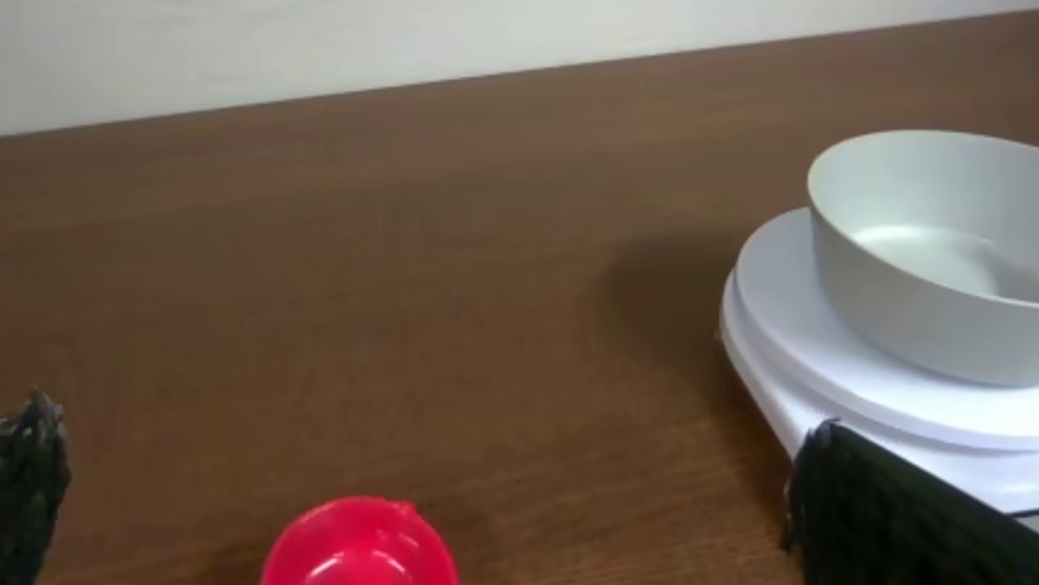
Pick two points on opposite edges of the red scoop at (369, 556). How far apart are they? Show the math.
Real size ~ 5.5 cm
Endpoints: (270, 556), (448, 556)
Size in pixels = 448 - 270 = 178 px
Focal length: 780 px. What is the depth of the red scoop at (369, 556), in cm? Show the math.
Distance = focal length * real size / size in pixels = 780 * 5.5 / 178 = 24.1 cm
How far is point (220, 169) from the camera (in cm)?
52.5
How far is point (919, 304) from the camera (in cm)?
25.9
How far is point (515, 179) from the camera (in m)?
0.492
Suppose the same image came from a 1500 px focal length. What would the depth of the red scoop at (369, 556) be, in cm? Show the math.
Distance = focal length * real size / size in pixels = 1500 * 5.5 / 178 = 46.3 cm
